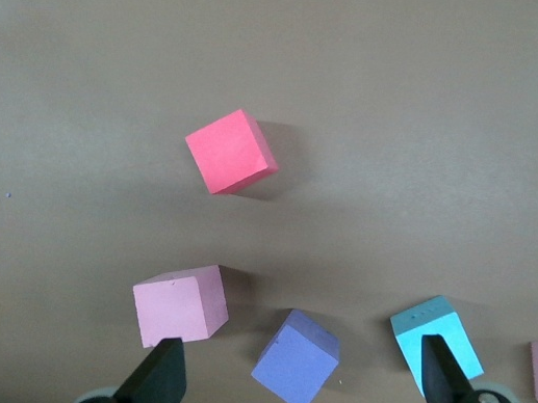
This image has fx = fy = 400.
how far ahead of the gripper tips is the pink block @ (x=180, y=304) along its axis
=> Approximately 7.8 in.
how far ahead of the gripper tips is the purple block @ (x=299, y=359) along its axis
=> Approximately 7.3 in.
My fingers vs the purple block @ (x=299, y=359): how far apart, left to right?
=> About 0.6 in to the left, I think.
The pink block @ (x=180, y=304) - right of the hand or not? Answer yes or no.
=> no
In the wrist camera, up or down from the end effector centerline, how far is the purple block @ (x=299, y=359)?
=> 4.4 in down.
